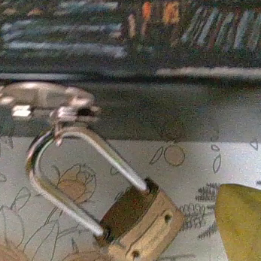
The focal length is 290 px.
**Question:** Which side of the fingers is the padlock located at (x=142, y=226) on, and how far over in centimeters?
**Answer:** right 1.6 cm

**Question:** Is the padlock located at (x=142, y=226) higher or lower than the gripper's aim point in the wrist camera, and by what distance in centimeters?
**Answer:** down 1.5 cm

